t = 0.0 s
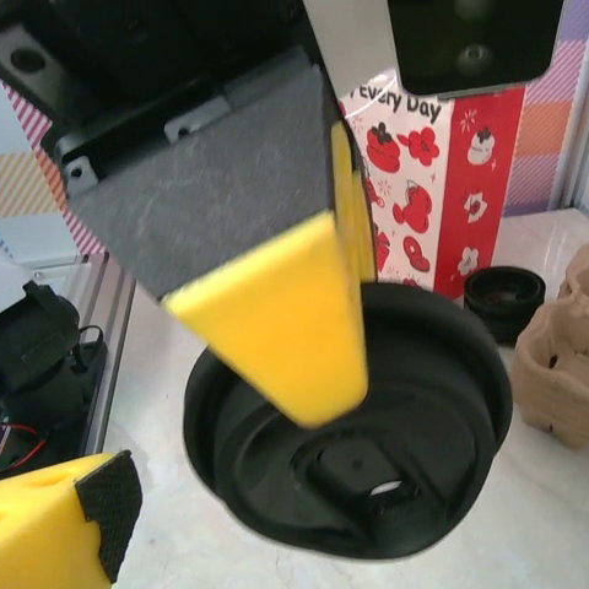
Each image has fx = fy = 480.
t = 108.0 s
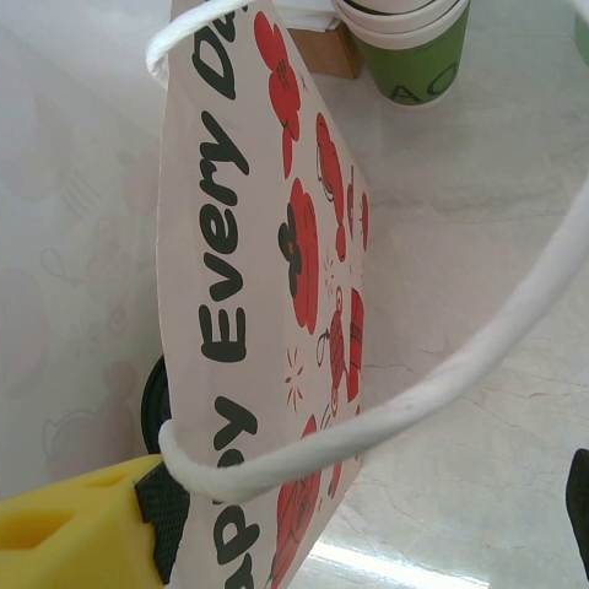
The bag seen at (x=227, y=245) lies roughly 61 millimetres from the fingertips.
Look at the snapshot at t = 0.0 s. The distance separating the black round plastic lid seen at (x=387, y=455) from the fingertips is 27 millimetres.
